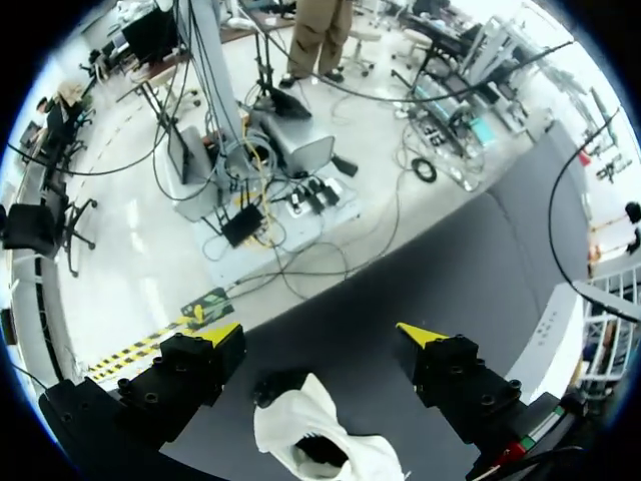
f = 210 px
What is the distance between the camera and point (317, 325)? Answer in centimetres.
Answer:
Point (317, 325) sits about 25.7 cm away.
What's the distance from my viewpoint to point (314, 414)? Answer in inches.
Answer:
Approximately 6.2 in.
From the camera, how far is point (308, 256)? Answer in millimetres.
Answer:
Around 1034 mm.
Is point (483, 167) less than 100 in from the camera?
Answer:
Yes
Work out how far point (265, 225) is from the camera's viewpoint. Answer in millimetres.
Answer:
It's roughly 933 mm from the lens.
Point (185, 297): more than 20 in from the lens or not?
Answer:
Yes
